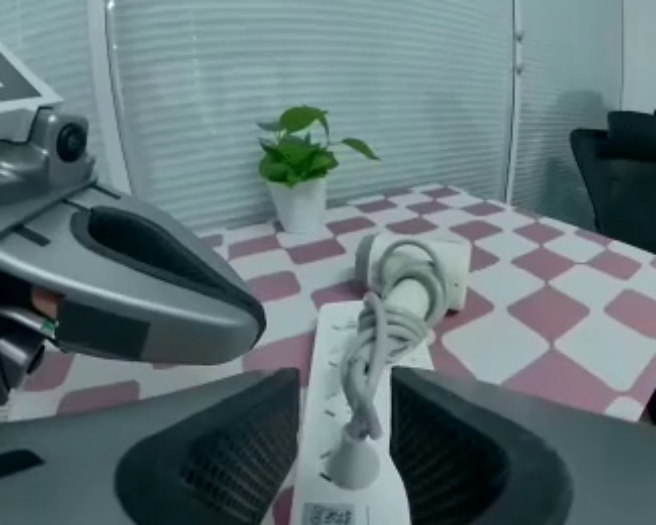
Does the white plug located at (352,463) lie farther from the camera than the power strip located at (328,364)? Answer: no
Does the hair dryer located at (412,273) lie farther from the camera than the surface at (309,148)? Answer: no
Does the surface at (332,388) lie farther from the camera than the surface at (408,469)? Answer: yes
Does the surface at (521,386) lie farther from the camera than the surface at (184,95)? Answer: no
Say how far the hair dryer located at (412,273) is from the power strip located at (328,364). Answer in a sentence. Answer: The distance of the hair dryer located at (412,273) from the power strip located at (328,364) is about 9.6 centimeters.
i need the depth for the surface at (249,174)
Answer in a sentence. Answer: In camera coordinates, the surface at (249,174) has a depth of 62.2 centimeters.
